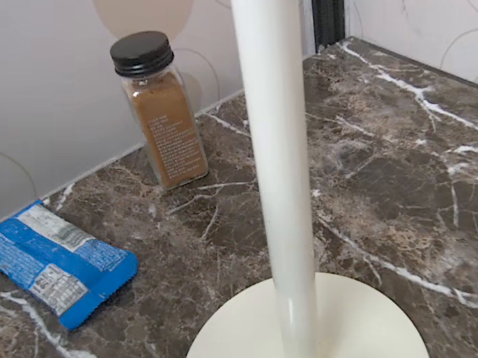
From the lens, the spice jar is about 32.2 cm away.
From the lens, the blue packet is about 32.8 cm away.
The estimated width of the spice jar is 4.0 cm.
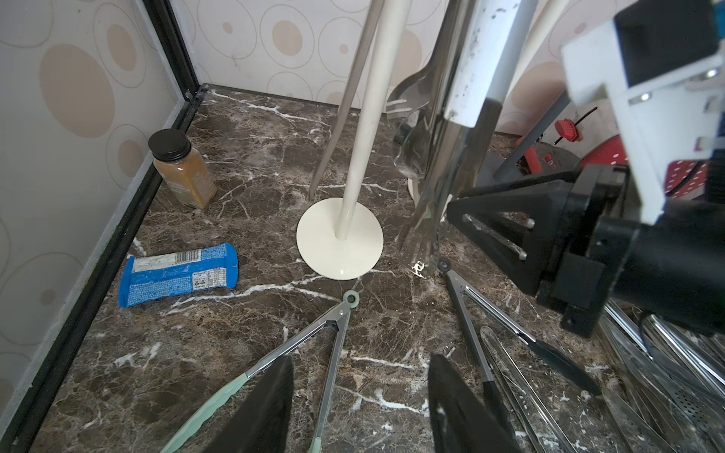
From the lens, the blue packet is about 32.8 cm away.
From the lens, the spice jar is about 32.1 cm away.
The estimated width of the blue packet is 5.4 cm.
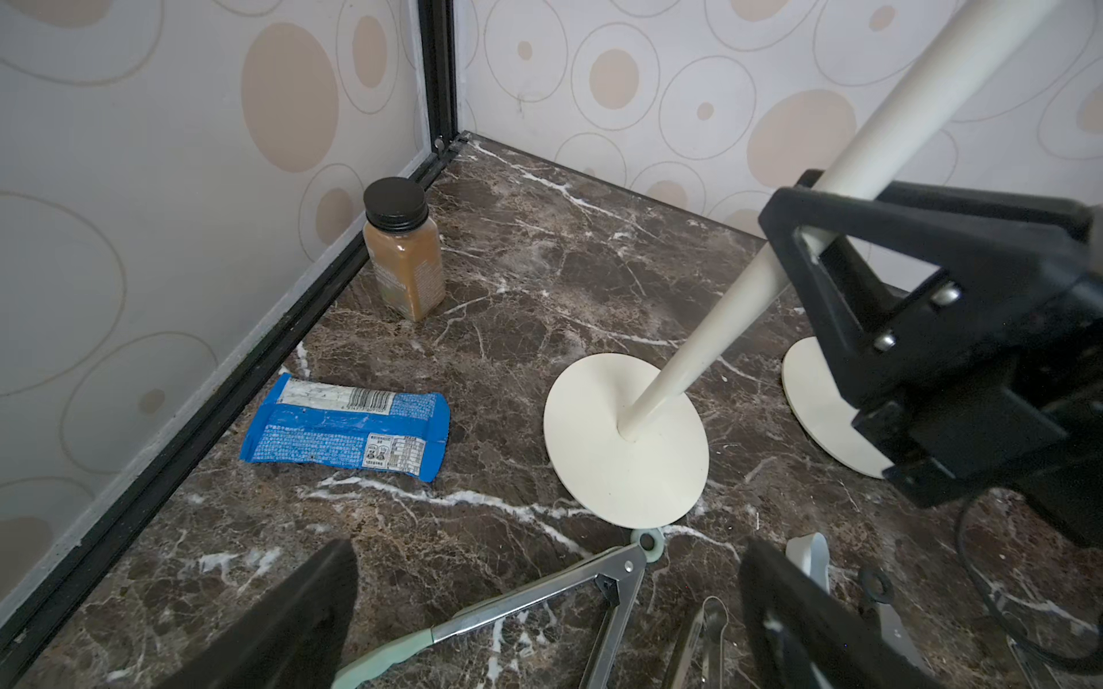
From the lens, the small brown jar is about 27.1 cm away.
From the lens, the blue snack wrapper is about 27.4 cm away.
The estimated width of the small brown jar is 5.2 cm.
